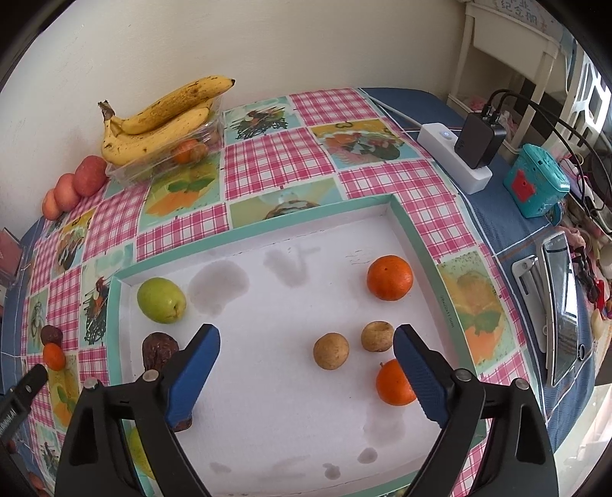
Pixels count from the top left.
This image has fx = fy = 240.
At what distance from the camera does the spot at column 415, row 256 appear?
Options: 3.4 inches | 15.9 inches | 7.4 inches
7.4 inches
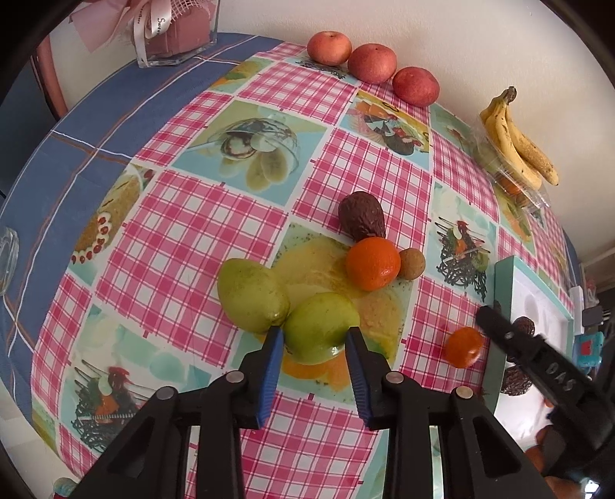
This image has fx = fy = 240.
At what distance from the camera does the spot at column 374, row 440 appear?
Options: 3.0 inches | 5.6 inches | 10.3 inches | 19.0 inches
5.6 inches
